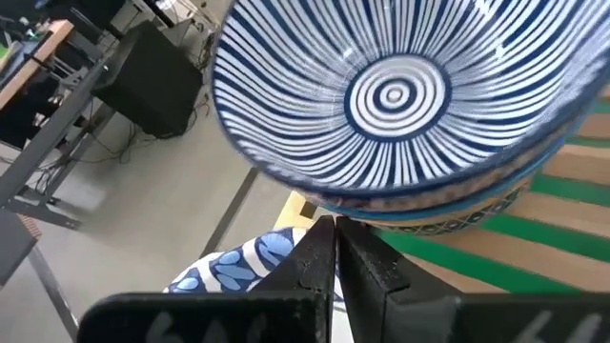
Report the depth value at the surface at (453,279). Answer in centimetres. Just the number. 16
Range to the surface at (66,126) (centimetres)? Just the number. 203
Pick the farther one: the surface at (124,171) or the surface at (393,260). surface at (124,171)
What depth would a depth sensor at the camera report for the surface at (26,329) (centimetres)? Just the number. 192
Is the surface at (158,173) nearer than 500 centimeters to the camera or not? (yes/no) yes
